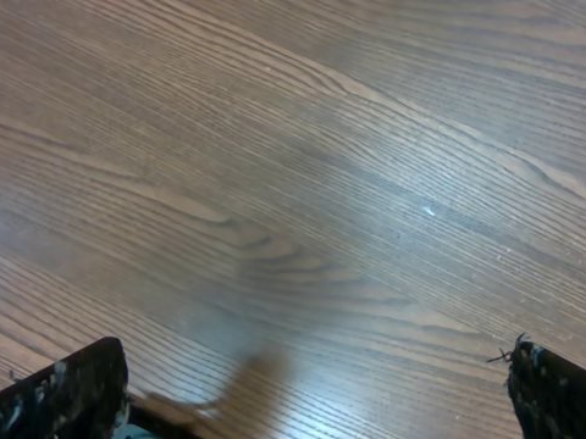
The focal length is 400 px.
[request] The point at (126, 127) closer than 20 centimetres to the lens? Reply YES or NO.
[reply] NO
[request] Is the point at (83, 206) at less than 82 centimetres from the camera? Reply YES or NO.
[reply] YES
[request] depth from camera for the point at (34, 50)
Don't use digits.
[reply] Thirty-nine centimetres
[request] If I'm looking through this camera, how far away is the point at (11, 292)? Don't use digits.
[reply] Forty centimetres
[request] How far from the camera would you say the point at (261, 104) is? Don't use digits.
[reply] Thirty-six centimetres
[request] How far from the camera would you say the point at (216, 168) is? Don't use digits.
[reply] Thirty-seven centimetres
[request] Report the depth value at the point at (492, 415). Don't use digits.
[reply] Thirty-five centimetres
